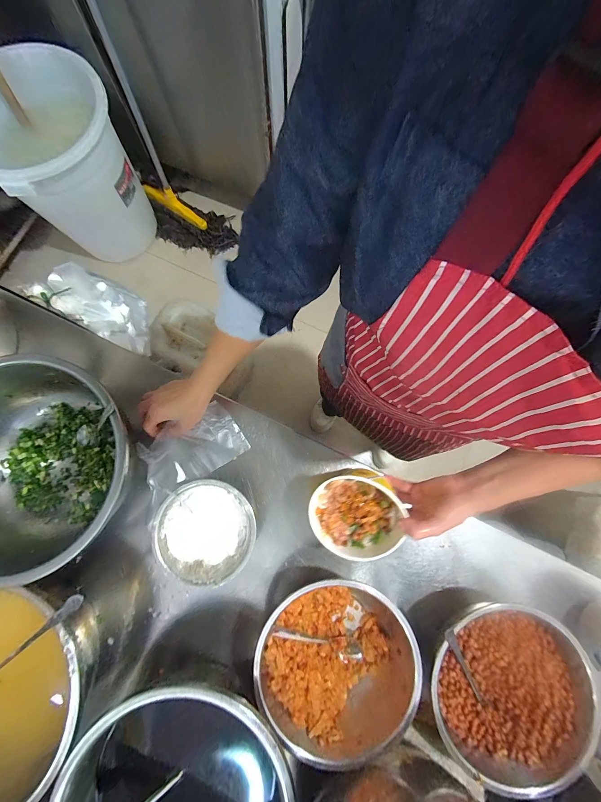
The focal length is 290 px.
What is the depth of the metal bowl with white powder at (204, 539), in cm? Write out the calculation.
Endpoints: (204, 479), (204, 586)
Physical size: about 16.5 cm
Apparent size = 586 - 479 = 107 px
Distance = focal length * physical size / apparent size = 290 * 16.5 / 107 = 44.7 cm
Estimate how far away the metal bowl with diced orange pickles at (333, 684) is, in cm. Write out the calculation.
Endpoints: (338, 580), (338, 771)
Physical size: about 27.2 cm
Apparent size = 771 - 580 = 191 px
Distance = focal length * physical size / apparent size = 290 * 27.2 / 191 = 41.3 cm
